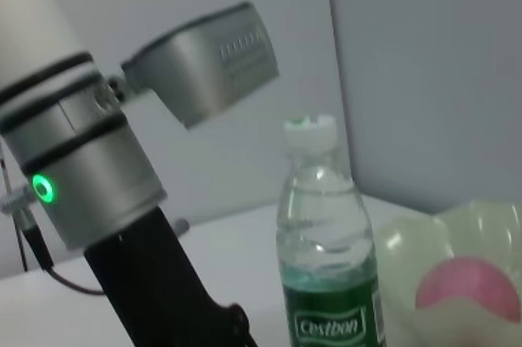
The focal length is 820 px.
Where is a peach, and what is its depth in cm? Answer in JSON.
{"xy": [469, 293], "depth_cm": 52.9}
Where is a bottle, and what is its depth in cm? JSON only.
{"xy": [334, 305], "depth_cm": 48.3}
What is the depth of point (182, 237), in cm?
92.0
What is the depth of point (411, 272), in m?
0.650
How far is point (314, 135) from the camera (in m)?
0.474
